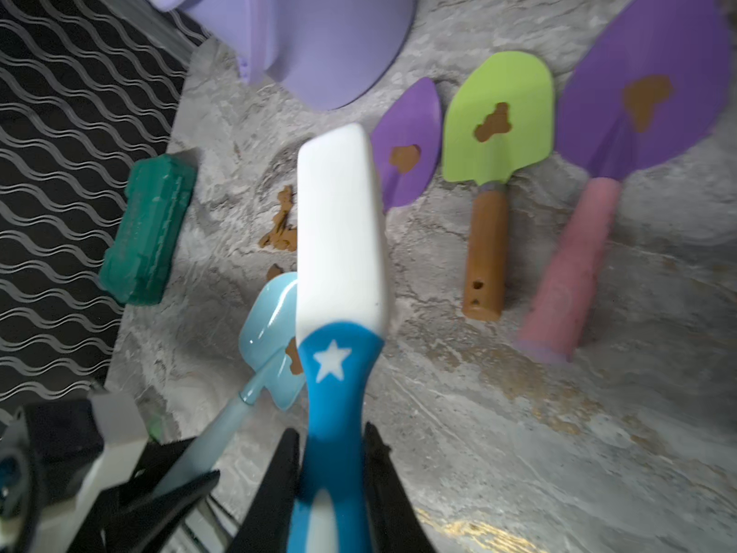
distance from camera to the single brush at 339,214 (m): 0.114
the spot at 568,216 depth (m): 0.214
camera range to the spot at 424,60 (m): 0.300
